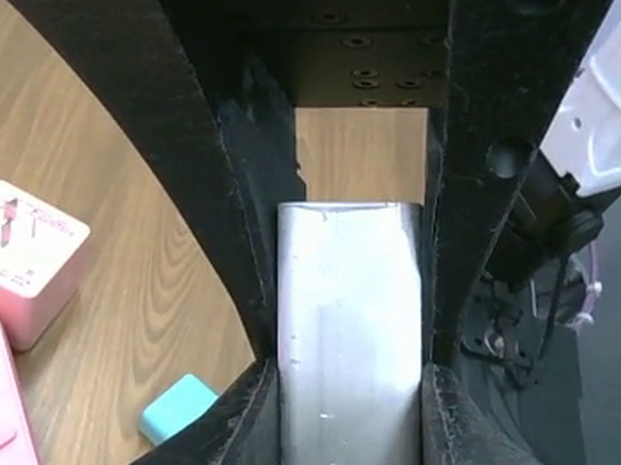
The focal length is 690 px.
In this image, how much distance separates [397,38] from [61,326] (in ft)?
1.181

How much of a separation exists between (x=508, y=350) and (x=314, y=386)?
43.1cm

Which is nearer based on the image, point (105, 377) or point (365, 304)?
point (365, 304)

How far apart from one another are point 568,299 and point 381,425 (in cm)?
53.2

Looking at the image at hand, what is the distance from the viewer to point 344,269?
0.134m

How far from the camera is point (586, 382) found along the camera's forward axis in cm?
54.2

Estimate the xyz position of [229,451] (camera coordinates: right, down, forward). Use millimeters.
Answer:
(-11, 30, 94)

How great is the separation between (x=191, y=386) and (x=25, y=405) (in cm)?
8.7

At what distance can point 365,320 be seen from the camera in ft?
0.436

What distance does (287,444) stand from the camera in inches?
3.76

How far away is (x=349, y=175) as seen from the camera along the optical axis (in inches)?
23.39

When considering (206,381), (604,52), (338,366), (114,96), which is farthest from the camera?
(206,381)

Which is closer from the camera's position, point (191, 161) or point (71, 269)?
point (191, 161)

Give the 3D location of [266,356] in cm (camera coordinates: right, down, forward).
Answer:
(-0.9, 2.6, 14.5)

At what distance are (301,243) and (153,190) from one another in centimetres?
39.4

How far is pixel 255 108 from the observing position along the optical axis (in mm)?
134

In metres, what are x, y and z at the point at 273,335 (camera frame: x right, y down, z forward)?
(-0.007, 0.021, 0.142)

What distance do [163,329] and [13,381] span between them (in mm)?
109

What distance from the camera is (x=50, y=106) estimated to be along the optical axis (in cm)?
52.6

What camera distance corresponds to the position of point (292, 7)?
11.7 centimetres

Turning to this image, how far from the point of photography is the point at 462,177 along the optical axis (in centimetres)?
11.3

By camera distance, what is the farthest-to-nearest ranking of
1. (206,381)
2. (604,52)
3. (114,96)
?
(206,381) → (604,52) → (114,96)

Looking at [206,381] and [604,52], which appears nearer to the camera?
[604,52]
